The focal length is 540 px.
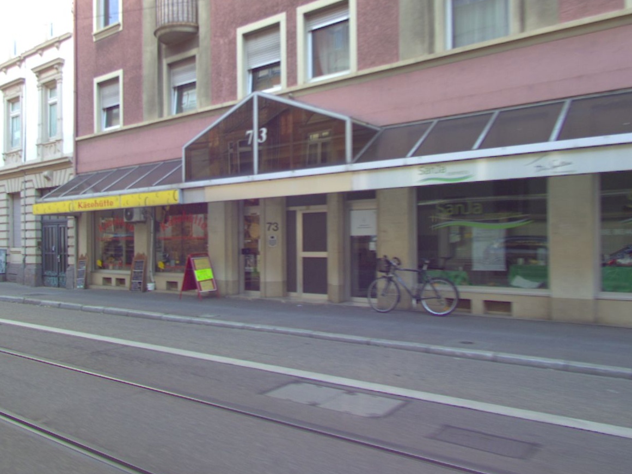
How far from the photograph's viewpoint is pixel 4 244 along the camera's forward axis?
20.0 m

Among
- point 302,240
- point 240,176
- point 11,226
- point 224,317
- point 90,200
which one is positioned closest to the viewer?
point 224,317

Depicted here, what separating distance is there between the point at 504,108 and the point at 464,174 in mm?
2018

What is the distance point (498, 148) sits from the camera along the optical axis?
29.0 feet

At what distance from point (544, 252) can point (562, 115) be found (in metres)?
3.59

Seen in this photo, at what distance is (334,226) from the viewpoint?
1223 cm

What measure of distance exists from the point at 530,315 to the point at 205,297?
7405 millimetres

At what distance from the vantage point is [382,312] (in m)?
11.0

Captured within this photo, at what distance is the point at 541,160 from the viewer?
28.2 feet

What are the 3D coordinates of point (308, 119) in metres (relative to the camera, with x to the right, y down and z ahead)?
(-0.21, -2.58, 12.48)

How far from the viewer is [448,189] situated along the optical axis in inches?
639

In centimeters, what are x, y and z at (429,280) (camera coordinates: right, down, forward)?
(208, 80, 1067)

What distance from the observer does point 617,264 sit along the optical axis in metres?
9.79

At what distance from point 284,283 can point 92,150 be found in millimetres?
8383

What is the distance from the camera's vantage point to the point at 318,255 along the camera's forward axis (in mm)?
12927

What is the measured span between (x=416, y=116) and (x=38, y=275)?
48.4 feet

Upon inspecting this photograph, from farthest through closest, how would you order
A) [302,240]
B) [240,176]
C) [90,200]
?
1. [90,200]
2. [302,240]
3. [240,176]

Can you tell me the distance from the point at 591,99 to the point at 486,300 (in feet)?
12.2

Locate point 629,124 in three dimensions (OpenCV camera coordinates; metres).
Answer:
(4.87, -1.72, 9.45)

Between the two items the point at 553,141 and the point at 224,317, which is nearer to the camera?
the point at 553,141

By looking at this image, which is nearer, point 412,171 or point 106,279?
point 412,171

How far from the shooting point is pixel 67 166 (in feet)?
57.5

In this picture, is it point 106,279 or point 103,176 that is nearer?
point 103,176
